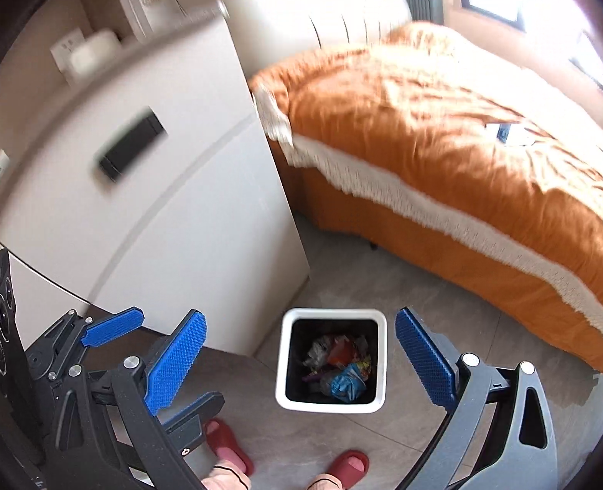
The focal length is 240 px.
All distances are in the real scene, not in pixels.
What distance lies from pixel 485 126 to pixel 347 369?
2.226 feet

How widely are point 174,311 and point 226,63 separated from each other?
0.35 m

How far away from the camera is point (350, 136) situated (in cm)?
42.9

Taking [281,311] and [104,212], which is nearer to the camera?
[104,212]

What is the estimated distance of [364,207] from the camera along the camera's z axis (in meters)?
0.56

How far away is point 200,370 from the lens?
70.4 cm

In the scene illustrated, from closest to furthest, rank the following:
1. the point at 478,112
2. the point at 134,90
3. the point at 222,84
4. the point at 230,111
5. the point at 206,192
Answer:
the point at 134,90, the point at 222,84, the point at 230,111, the point at 206,192, the point at 478,112

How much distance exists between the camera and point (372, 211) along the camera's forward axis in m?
0.56

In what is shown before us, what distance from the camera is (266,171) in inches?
14.30

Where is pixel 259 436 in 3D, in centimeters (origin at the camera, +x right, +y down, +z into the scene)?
(-13.6, 61.3, 56.0)

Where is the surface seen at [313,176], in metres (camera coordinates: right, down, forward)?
(0.029, -0.173, 0.575)

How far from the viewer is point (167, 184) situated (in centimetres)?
22.6

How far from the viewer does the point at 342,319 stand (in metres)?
0.46

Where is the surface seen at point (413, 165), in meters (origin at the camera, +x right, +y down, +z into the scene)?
(0.209, -0.149, 0.386)

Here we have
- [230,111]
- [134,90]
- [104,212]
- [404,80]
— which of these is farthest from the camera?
[404,80]

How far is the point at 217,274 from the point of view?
14.50 inches

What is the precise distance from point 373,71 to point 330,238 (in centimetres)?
61.2

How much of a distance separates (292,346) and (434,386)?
0.44m

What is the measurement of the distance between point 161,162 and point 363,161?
1.205 ft

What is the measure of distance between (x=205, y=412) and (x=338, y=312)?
1.278 ft

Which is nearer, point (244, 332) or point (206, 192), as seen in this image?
point (206, 192)

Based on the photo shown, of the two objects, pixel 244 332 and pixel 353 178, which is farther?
pixel 244 332

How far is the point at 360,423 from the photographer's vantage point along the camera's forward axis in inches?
21.31
